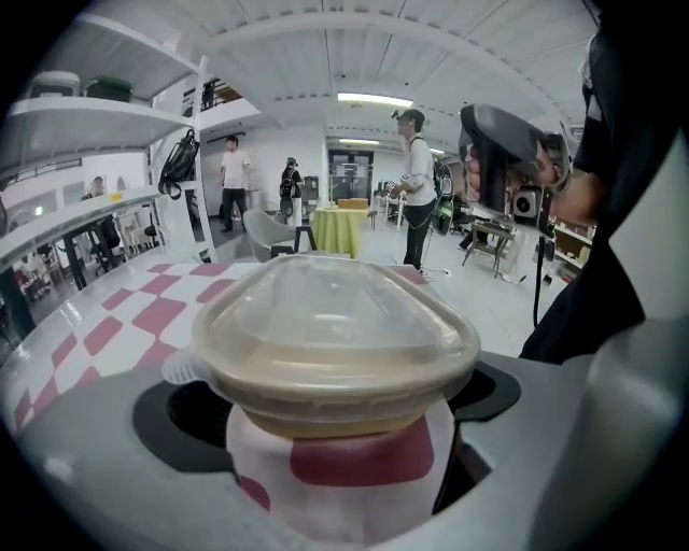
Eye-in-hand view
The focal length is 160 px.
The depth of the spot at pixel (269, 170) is 295.5 cm.
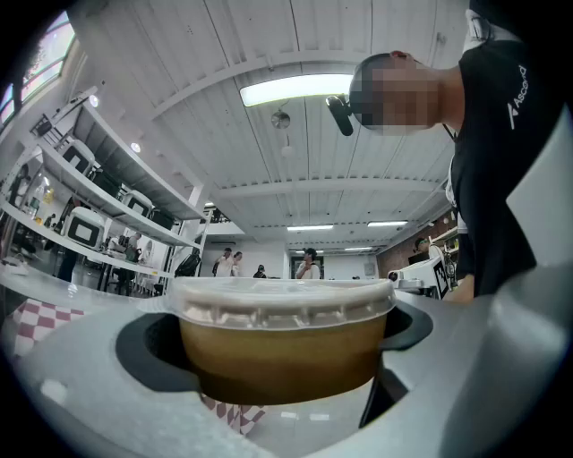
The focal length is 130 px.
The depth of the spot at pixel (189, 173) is 171.9 cm.
